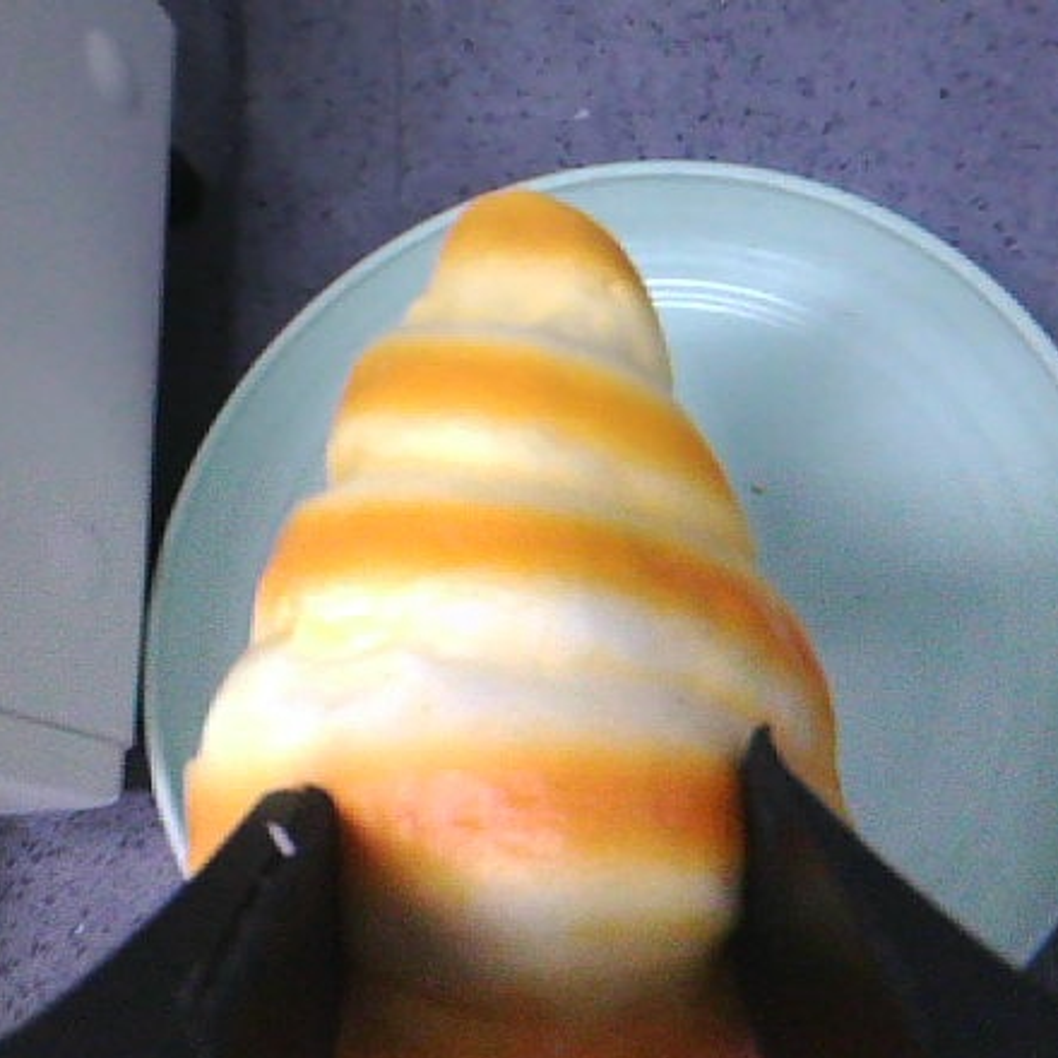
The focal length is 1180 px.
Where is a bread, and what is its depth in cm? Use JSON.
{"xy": [525, 648], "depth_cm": 9.9}
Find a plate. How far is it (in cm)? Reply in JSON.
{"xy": [919, 458], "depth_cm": 24.1}
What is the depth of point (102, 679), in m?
0.24
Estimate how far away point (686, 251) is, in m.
0.26
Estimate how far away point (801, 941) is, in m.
0.09
